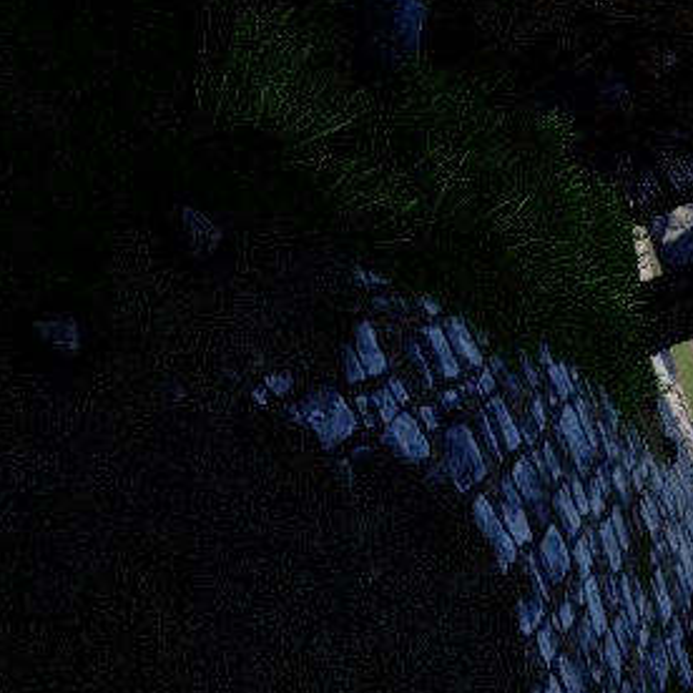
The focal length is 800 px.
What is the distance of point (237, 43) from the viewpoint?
5.50 metres

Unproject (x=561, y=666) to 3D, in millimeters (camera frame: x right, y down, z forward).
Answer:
(1226, 1824, 5615)

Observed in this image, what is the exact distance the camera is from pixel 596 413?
745cm

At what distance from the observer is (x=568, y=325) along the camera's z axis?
7586 mm

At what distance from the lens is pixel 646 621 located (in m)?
7.15

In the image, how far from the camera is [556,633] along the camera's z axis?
5693 mm

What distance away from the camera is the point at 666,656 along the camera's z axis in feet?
24.2

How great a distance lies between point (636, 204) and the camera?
18.7m

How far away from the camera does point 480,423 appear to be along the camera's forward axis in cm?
578

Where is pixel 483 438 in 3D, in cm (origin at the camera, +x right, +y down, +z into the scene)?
(86, 53, 575)

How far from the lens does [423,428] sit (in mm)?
5336
